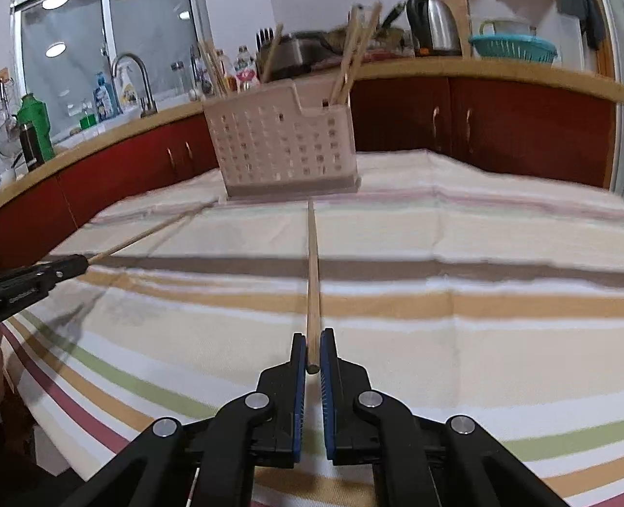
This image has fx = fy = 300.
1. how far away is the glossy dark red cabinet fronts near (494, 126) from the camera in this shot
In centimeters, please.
50.9 cm.
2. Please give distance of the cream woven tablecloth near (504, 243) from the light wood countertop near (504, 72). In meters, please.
0.466 m.
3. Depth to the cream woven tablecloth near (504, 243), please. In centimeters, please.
21.2 cm.
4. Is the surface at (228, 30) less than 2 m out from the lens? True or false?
True.
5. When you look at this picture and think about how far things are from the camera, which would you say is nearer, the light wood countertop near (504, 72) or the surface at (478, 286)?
The surface at (478, 286).
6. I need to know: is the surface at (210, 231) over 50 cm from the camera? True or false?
False.
